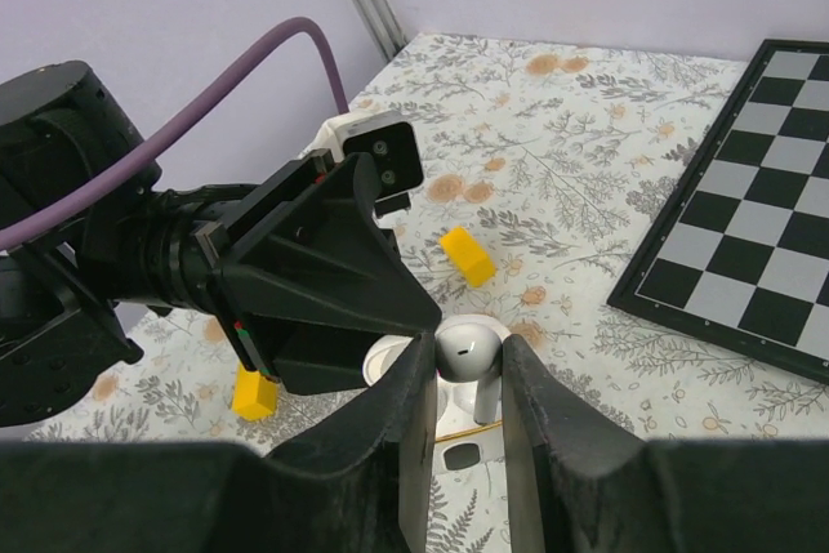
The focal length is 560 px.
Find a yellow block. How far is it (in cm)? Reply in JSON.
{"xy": [460, 246], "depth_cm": 48.1}
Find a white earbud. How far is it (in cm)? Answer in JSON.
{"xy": [468, 343], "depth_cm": 14.2}
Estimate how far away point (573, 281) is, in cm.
45.2
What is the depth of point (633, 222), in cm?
46.7
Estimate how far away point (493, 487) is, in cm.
37.5
